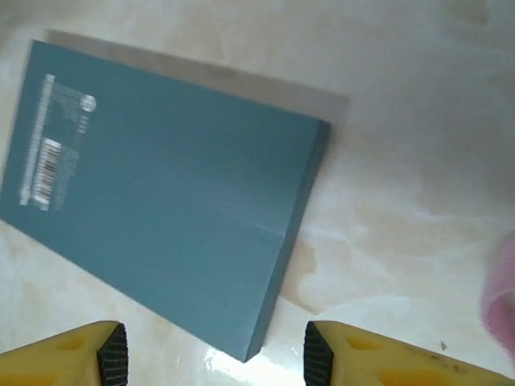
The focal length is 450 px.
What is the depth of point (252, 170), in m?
0.159
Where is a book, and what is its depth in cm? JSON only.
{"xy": [168, 192], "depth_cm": 17.6}
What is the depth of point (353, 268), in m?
0.157
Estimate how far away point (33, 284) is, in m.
0.234
